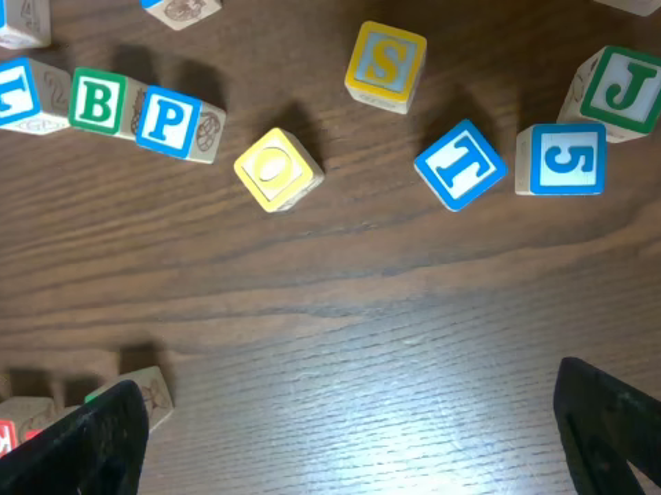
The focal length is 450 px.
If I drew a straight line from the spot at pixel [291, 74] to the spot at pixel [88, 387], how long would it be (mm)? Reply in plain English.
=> Measured point to point, the spot at pixel [291, 74] and the spot at pixel [88, 387] are 225 mm apart.
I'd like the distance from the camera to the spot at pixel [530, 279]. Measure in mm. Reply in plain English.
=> From the lens, the spot at pixel [530, 279] is about 224 mm away.
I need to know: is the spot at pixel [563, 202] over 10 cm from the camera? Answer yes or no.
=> yes
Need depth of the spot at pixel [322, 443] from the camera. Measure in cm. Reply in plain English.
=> The z-distance from the camera to the spot at pixel [322, 443] is 25.5 cm.
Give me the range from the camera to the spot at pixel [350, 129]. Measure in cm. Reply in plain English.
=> The range from the camera to the spot at pixel [350, 129] is 23.2 cm.
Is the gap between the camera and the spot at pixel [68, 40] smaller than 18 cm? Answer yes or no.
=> no
